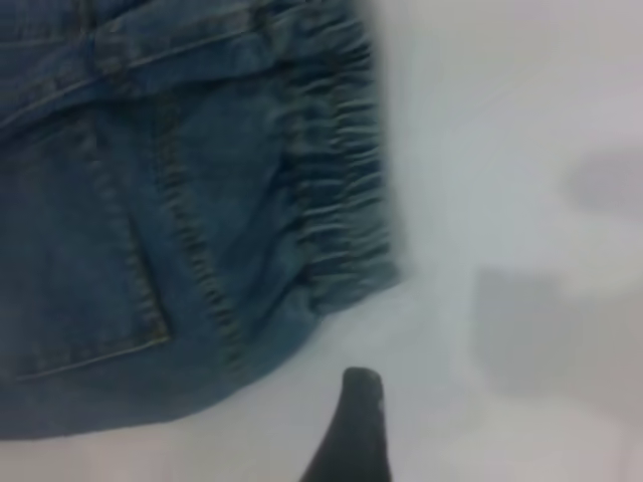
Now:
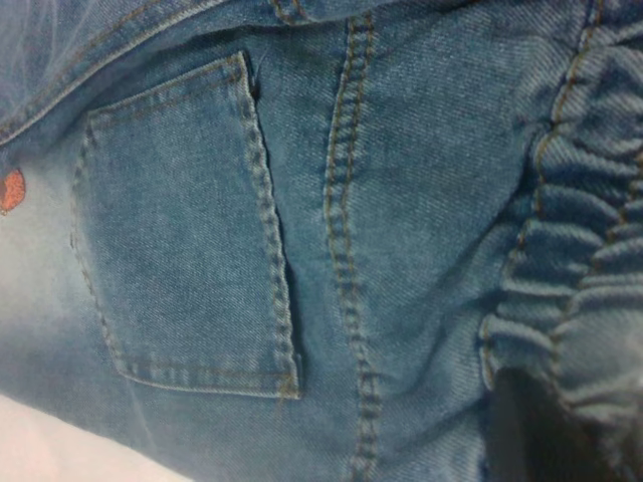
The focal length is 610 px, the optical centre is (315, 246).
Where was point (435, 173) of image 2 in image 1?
[227, 168]
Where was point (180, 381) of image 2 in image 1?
[63, 362]
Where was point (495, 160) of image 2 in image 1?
[261, 157]
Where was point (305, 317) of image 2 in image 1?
[160, 282]
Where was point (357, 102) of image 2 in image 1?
[171, 141]
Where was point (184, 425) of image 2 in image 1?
[72, 398]
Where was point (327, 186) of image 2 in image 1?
[163, 190]
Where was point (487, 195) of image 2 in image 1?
[257, 174]
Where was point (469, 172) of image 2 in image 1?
[245, 164]
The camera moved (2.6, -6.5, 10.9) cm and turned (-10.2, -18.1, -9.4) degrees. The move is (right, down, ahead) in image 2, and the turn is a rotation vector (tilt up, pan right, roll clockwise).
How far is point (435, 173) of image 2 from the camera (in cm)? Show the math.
Same point in image 1: (227, 168)
Lens distortion: small
With the camera's turn undone = (227, 168) rotated by (10.2, 18.1, 9.4) degrees = (446, 54)
Shift in y = 54 - 173 = -119 px
Pixels from centre = 54 - 246 = -192 px
Depth = (focal length · move down - pixels from centre · move ahead) / shift = (610 · (-6.5) - (-192) · 10.9) / (-119) = (-3965 - (-2092.8)) / (-119) = -1872.2 / (-119) = 15.7 cm
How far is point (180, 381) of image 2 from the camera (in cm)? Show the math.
Same point in image 1: (63, 362)
Lens distortion: small
With the camera's turn undone = (63, 362) rotated by (10.2, 18.1, 9.4) degrees = (265, 223)
Shift in y = 223 - 381 = -158 px
Pixels from centre = 223 - 246 = -23 px
Depth = (focal length · move down - pixels from centre · move ahead) / shift = (610 · (-6.5) - (-23) · 10.9) / (-158) = (-3965 - (-250.7)) / (-158) = -3714.3 / (-158) = 23.5 cm
